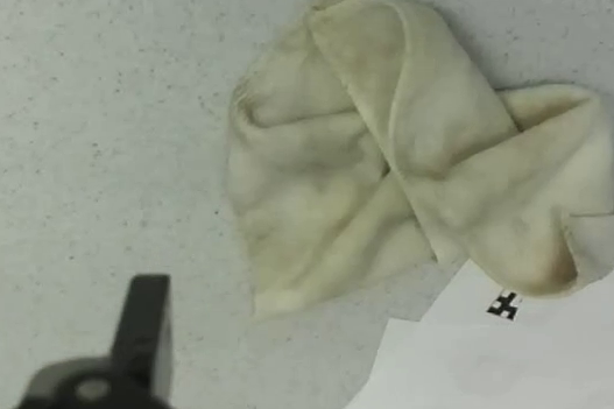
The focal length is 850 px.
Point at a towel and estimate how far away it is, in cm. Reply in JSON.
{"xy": [420, 149], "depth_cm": 40.6}
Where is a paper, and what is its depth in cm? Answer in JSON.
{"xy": [508, 407], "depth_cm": 54.9}
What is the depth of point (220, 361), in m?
0.510
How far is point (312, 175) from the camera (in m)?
0.429
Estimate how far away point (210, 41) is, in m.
0.388
